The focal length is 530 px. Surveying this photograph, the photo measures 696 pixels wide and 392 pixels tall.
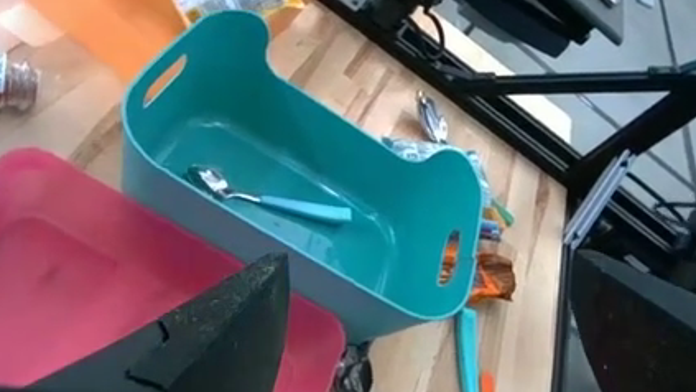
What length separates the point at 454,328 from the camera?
0.530m

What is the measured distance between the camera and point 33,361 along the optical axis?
1.153 feet

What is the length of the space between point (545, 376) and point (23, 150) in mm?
511

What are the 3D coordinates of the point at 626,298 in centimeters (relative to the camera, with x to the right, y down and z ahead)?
(4.5, 1.7, 8.4)

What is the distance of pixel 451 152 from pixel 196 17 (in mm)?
285

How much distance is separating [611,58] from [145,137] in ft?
10.744

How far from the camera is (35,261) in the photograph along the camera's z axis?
0.381 m

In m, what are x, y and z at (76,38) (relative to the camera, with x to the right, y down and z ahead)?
(-0.242, -0.141, 0.488)

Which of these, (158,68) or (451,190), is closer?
(158,68)

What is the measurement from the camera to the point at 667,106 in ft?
2.103

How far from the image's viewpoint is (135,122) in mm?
382

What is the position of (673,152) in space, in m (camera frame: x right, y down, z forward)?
(2.017, -0.268, 3.143)

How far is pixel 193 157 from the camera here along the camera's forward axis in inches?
18.96

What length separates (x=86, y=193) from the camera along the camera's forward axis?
1.215ft

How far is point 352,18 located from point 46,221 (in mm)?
459

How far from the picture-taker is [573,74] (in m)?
0.667

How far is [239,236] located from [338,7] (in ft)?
1.471

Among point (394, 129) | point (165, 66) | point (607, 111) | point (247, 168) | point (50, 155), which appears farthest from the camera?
point (607, 111)

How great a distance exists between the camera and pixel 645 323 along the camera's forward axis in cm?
7.8

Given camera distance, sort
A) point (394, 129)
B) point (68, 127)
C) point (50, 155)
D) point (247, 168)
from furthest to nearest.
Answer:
point (394, 129) > point (247, 168) > point (68, 127) > point (50, 155)

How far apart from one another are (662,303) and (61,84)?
492mm

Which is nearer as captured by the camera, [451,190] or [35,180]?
[35,180]

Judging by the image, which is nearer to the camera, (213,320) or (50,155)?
(213,320)
